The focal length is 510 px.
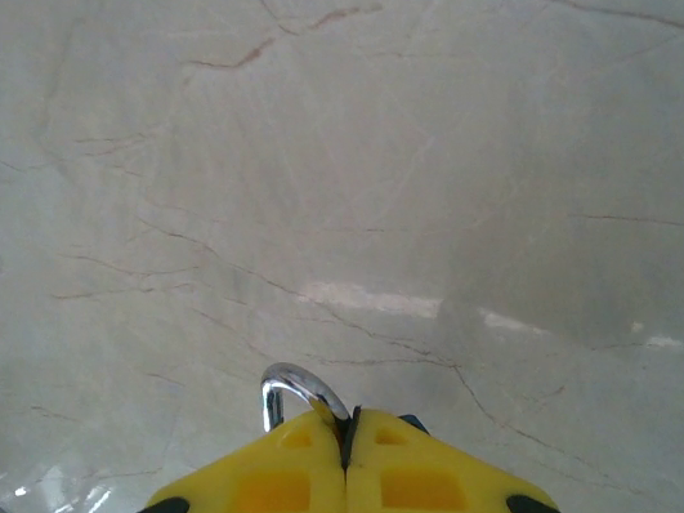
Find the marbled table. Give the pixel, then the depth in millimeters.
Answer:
(446, 133), 105 millimeters

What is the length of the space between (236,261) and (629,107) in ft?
0.334

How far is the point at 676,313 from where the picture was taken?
3.79 inches

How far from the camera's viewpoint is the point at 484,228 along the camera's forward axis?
0.355 ft

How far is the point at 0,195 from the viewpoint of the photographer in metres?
0.190

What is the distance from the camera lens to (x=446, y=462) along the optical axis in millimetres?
72

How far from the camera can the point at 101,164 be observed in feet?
0.517

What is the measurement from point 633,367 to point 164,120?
130 millimetres

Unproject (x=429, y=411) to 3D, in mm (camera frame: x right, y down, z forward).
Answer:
(23, 40, 131)

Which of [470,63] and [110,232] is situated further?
[110,232]

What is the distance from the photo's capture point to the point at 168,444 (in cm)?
19.4

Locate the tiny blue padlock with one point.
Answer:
[271, 397]

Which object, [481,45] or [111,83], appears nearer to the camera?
[481,45]

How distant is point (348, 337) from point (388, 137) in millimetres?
54

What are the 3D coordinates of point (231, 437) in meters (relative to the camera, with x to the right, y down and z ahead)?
(-0.038, 0.062, 0.174)

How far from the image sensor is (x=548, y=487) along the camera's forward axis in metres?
0.122

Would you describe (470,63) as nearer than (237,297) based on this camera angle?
Yes

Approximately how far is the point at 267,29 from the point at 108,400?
160 mm

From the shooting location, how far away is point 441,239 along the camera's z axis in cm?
11.3
